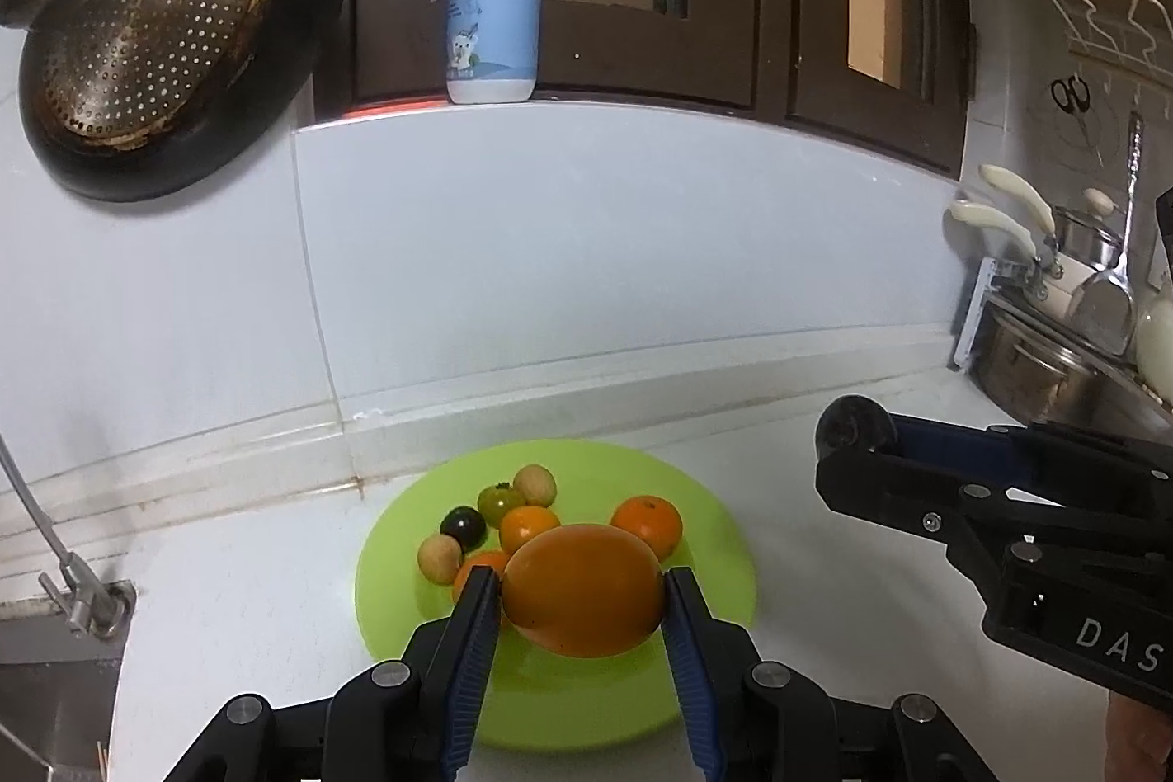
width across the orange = 1.4 inches
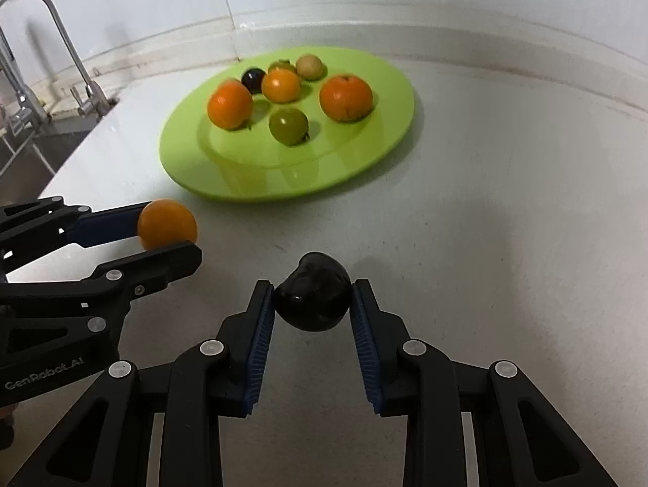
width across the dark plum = 1.0 inches
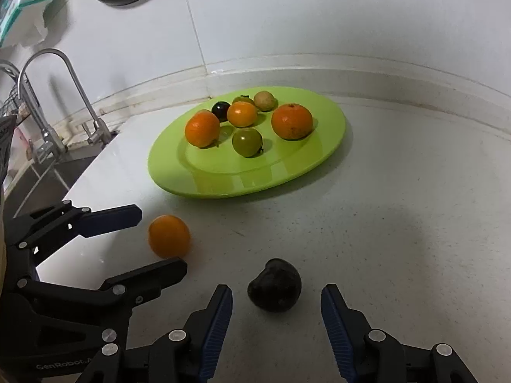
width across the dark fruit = 1.0 inches
